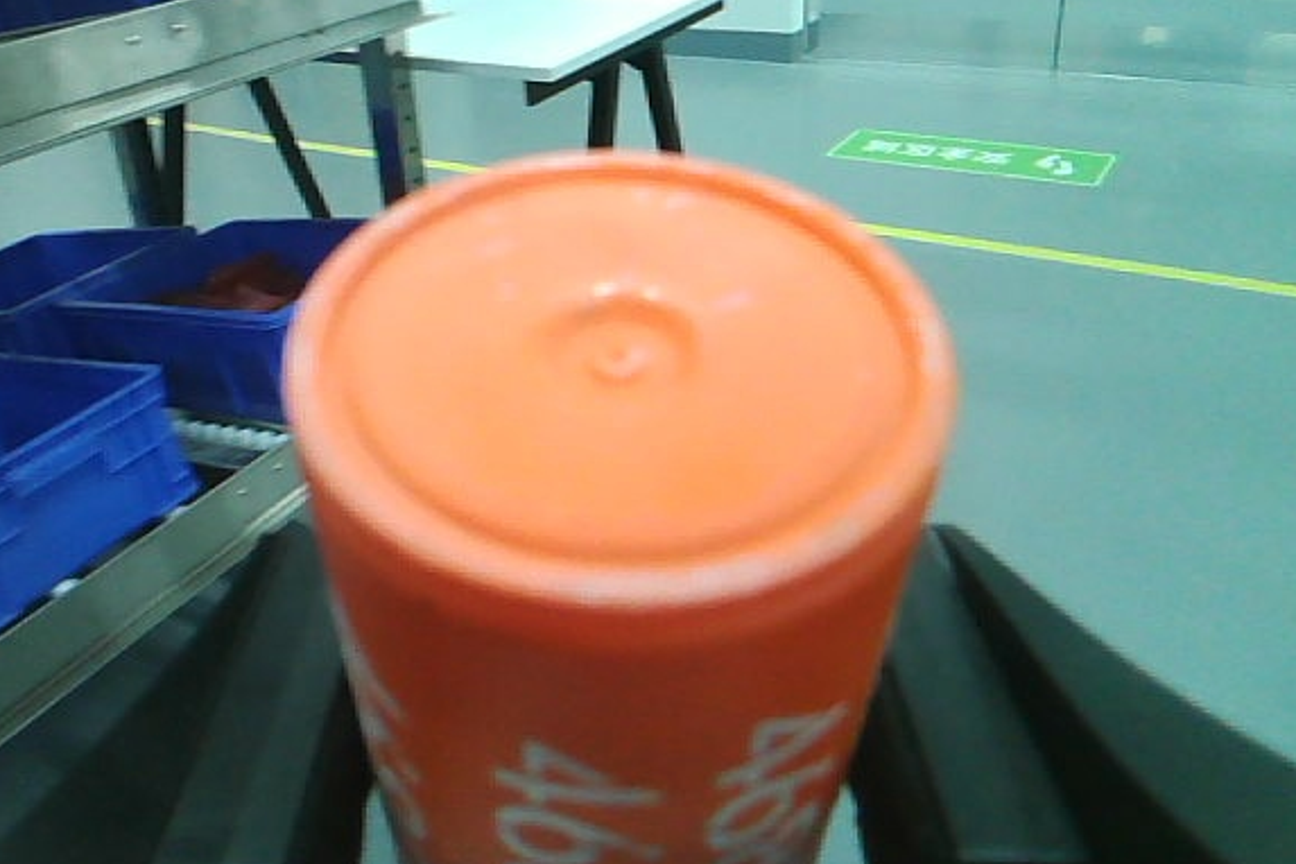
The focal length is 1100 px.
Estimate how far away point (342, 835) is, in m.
0.090
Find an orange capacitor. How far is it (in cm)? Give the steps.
Pixel: (623, 403)
Endpoints: (317, 516), (921, 516)
Size in the image = 921 - 317 = 604 px
Physical size: about 4.1 cm
Depth = focal length * physical size / size in the image = 1100 * 4.1 / 604 = 7.5 cm
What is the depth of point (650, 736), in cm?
7.4
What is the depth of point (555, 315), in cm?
8.4
